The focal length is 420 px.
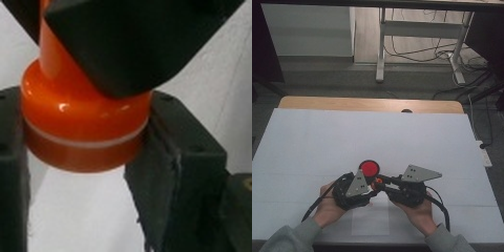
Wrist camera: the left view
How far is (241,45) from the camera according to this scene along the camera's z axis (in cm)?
22.0

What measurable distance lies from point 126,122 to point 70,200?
89mm

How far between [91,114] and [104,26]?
27mm

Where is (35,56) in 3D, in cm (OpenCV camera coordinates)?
(-4.8, -3.7, 21.9)

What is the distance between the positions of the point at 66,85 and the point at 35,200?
9.4 centimetres

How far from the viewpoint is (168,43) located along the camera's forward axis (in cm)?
7.1

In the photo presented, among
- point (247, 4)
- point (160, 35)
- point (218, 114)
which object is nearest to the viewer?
point (160, 35)

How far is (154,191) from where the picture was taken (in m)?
0.091

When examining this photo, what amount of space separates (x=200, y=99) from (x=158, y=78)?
0.127m

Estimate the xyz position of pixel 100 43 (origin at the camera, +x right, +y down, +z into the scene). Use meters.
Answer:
(-0.004, -0.013, 0.067)

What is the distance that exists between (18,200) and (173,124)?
37mm

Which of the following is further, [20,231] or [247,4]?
[247,4]

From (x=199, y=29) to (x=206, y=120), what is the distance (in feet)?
0.399

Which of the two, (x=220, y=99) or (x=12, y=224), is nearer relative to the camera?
(x=12, y=224)

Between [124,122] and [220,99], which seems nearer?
[124,122]

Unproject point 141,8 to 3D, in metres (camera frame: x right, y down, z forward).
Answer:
(0.002, -0.017, 0.064)

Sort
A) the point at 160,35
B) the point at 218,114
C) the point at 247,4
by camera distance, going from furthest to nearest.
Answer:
the point at 247,4, the point at 218,114, the point at 160,35

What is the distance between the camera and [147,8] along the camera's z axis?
0.064 m

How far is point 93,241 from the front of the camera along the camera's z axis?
15.7 cm

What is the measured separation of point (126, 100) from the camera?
0.291 feet

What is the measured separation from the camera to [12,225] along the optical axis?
78 mm

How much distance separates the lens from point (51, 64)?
84 mm

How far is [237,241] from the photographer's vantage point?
0.241ft
